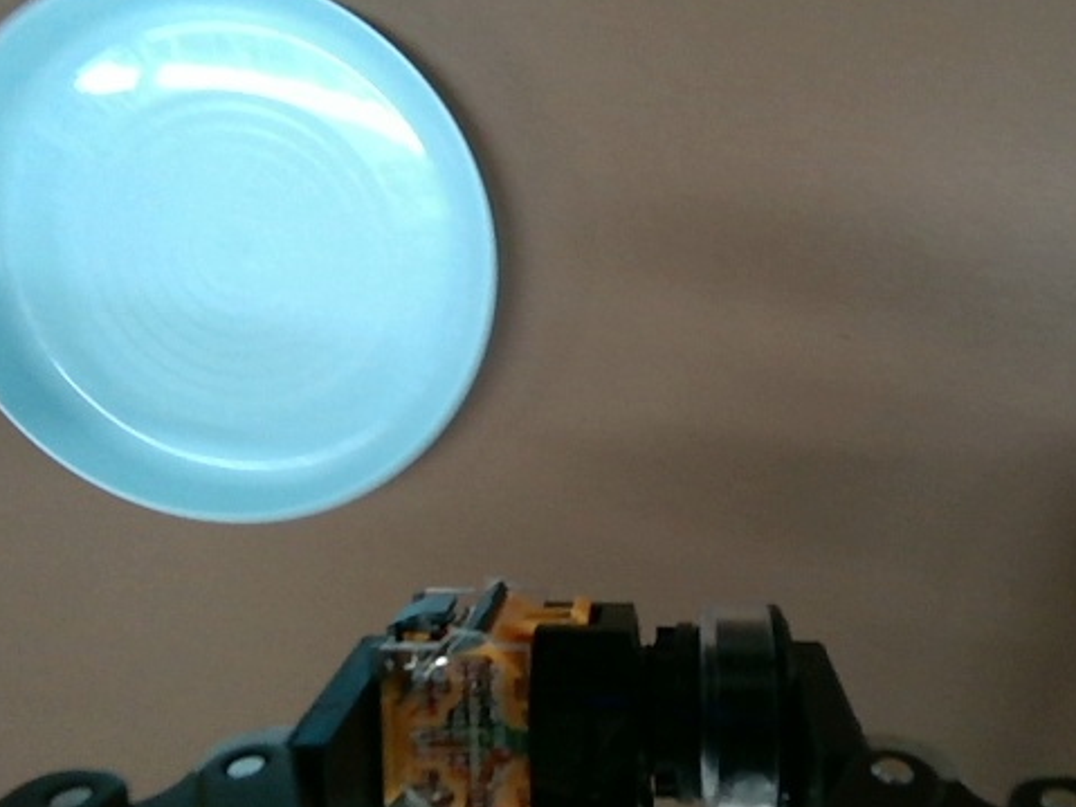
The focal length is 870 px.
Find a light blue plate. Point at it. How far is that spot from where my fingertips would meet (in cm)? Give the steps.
Where the fingertips would meet: at (590, 705), depth ≈ 16.4 cm
Light blue plate: at (212, 225), depth ≈ 29.7 cm
Forward = object depth - fingertip depth = 29.7 - 16.4 = 13.3 cm
Right of the fingertips ≈ -13.8 cm
Down from the fingertips ≈ -11.4 cm
Total distance = √(forward² + right² + down²) = √(13.3² + (-13.8)² + (-11.4)²) = 22.3 cm
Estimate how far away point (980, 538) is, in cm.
34.9
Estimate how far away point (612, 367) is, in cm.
32.3
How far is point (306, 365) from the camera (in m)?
0.311
